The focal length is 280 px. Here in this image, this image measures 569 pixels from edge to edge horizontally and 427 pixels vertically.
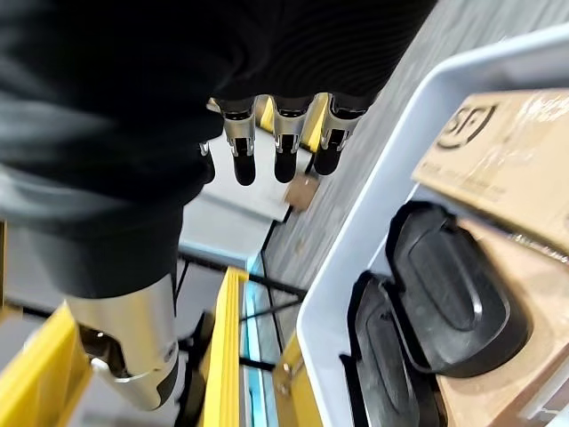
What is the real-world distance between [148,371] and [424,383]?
341 millimetres

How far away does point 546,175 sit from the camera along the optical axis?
235mm

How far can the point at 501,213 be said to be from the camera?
0.261m

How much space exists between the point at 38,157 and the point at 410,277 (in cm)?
40.8

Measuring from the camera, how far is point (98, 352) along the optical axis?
0.222 feet

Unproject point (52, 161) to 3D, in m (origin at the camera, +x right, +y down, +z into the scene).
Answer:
(-0.037, -0.011, 0.047)

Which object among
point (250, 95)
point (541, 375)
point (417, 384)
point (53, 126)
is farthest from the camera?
point (417, 384)

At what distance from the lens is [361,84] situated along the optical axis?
0.085 meters

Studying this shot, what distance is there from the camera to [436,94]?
1.231 ft

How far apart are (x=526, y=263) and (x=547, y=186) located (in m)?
0.080

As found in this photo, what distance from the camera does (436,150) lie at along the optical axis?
364mm

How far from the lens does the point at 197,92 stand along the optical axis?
0.183 ft

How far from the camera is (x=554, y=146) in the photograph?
23.7 cm

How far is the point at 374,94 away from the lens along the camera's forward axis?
0.100 meters

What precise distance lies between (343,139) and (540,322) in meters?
0.250

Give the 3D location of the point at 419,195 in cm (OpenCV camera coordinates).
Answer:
(21.8, -4.7, 41.4)

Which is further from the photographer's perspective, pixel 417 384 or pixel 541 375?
pixel 417 384

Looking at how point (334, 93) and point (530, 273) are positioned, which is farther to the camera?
point (530, 273)

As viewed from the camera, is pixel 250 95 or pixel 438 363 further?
pixel 438 363

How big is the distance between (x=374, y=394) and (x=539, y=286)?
0.232m

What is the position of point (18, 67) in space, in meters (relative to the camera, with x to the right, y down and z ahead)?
(-0.037, -0.024, 0.041)

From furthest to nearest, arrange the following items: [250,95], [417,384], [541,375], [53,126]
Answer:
[417,384] → [541,375] → [250,95] → [53,126]

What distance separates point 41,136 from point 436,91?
17.66 inches
